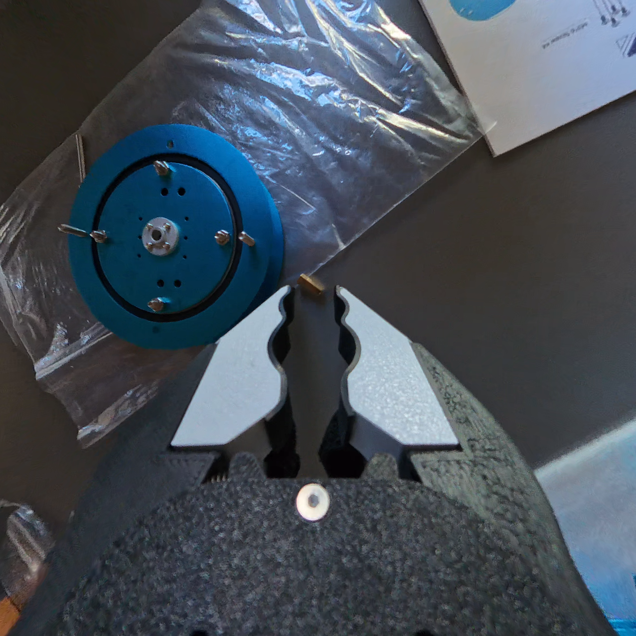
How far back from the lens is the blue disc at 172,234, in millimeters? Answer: 140
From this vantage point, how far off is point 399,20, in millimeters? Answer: 148
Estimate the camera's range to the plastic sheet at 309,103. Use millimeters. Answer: 156
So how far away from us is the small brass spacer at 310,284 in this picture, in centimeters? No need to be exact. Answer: 15
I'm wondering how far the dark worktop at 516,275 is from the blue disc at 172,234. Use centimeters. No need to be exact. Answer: 18
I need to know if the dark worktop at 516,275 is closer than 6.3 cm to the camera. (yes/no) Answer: no
